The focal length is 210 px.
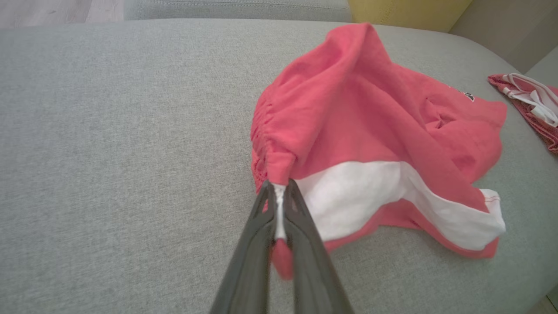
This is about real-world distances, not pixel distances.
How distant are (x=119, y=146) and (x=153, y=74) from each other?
93mm

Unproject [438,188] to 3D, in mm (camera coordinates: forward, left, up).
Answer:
(135, -103, -14)

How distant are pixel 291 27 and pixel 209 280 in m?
0.358

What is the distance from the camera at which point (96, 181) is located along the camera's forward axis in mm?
150

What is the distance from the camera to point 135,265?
0.430ft

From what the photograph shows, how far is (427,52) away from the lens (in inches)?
14.17

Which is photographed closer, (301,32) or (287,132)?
(287,132)

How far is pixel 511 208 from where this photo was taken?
218mm

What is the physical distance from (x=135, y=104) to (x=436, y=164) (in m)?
0.240

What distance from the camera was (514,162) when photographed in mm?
252

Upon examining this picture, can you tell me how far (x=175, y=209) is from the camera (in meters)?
0.151

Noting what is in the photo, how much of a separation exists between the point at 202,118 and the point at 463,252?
0.253 metres

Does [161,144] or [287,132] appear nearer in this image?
[287,132]

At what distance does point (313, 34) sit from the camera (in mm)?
323

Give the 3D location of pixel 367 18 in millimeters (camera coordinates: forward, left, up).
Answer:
(580, -246, 415)

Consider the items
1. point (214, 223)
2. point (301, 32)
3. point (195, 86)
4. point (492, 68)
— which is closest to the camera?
point (214, 223)

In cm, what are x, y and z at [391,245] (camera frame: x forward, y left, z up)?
(17.1, -9.1, -6.4)

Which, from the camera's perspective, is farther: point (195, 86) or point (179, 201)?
point (195, 86)

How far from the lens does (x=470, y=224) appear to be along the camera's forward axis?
0.458 feet

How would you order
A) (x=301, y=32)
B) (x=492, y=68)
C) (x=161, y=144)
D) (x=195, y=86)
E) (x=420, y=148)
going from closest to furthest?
(x=420, y=148) → (x=161, y=144) → (x=195, y=86) → (x=301, y=32) → (x=492, y=68)

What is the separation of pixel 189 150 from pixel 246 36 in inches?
7.92

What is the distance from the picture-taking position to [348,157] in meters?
0.106
